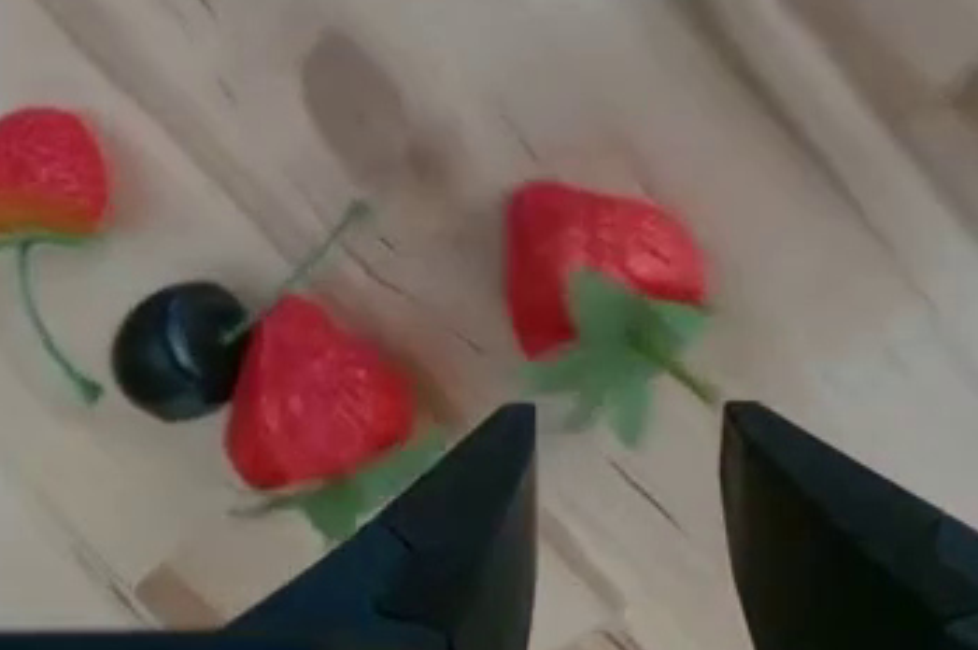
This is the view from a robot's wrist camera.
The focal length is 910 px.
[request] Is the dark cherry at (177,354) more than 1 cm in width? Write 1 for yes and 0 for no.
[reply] 1
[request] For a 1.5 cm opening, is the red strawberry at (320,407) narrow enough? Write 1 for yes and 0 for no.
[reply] 0
